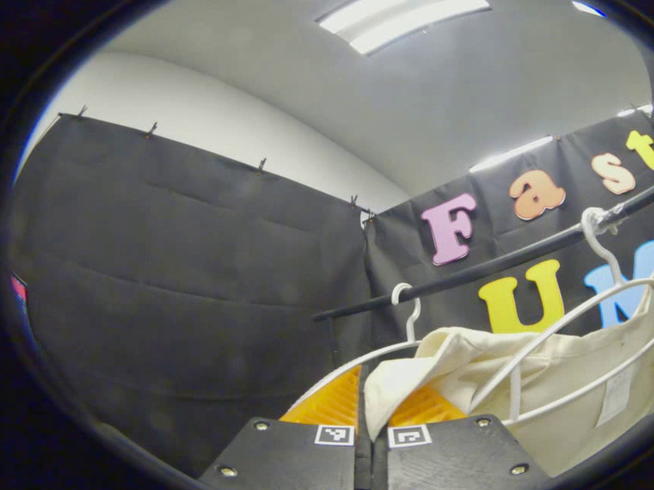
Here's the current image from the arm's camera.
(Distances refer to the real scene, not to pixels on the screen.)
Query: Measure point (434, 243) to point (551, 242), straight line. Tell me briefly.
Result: Around 0.964 meters.
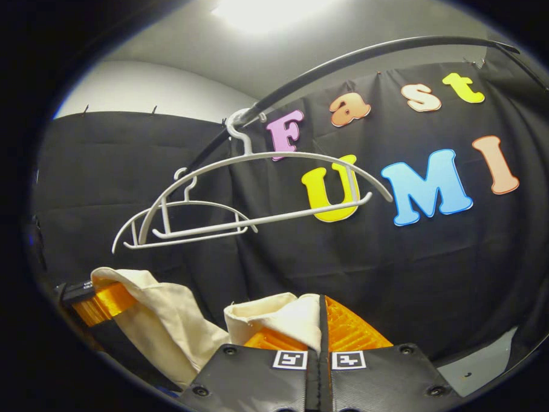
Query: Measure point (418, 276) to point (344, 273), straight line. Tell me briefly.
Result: Around 0.322 meters.
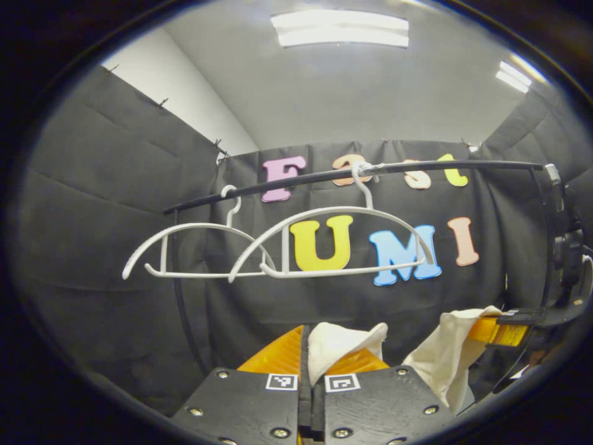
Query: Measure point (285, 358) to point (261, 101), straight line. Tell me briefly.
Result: Around 2.737 meters.
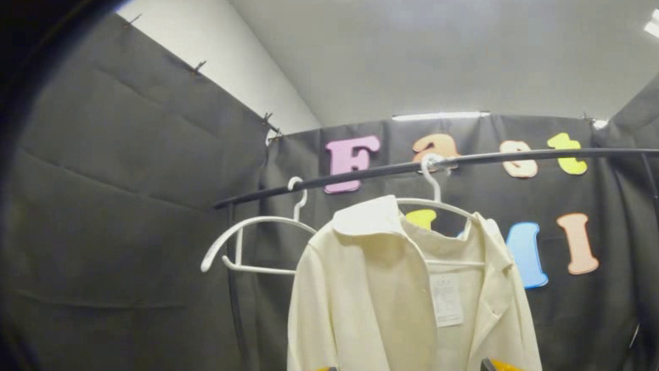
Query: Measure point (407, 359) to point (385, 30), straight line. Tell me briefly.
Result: Around 2.567 meters.
